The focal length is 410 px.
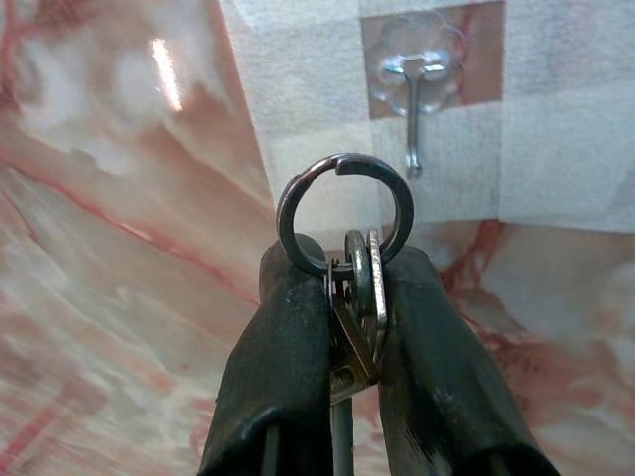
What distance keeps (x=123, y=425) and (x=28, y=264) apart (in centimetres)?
16.5

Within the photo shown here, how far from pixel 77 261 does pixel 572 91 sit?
18.4 cm

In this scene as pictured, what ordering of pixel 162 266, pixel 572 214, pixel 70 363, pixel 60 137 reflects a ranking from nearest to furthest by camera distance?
1. pixel 572 214
2. pixel 60 137
3. pixel 162 266
4. pixel 70 363

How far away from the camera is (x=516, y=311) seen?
128 millimetres

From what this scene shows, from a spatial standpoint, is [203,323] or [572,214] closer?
[572,214]

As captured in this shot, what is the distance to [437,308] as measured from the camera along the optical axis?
71 millimetres

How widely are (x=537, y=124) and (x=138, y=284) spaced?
6.15 inches

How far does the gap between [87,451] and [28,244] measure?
281 millimetres

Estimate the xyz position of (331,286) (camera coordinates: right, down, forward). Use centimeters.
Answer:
(0.2, 1.0, 8.6)

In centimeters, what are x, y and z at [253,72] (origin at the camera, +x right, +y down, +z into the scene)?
(-1.7, -4.1, 10.0)

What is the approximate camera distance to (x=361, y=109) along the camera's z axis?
0.099 metres

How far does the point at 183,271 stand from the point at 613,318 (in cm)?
14.7

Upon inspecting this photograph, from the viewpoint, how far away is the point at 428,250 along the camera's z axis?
0.121 meters

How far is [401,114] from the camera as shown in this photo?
3.84 inches

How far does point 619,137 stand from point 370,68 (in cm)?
5.7

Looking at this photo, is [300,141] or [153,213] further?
[153,213]

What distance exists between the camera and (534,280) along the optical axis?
11.9cm

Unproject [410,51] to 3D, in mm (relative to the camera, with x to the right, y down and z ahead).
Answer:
(20, -41, 89)

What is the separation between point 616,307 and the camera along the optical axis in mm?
117

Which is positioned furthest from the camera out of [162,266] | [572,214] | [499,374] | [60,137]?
[162,266]

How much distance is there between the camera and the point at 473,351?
0.210 feet

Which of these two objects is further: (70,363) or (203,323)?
(70,363)

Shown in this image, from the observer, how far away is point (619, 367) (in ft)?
0.434
